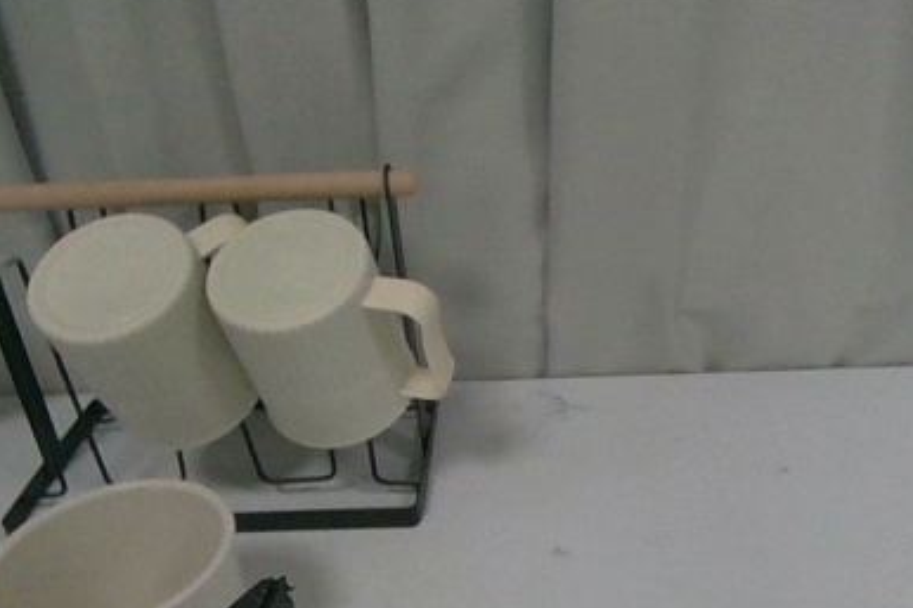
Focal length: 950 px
Input: Please check if the cup at (311,315)'s width goes beyond 34 millimetres. Answer yes or no.
Output: yes
Input: Tell me the actual length of the cup at (311,315).
Output: I'd say 117 millimetres.
Input: Give me the range from the camera to the cup at (311,315).
Output: Somewhere near 412 millimetres.
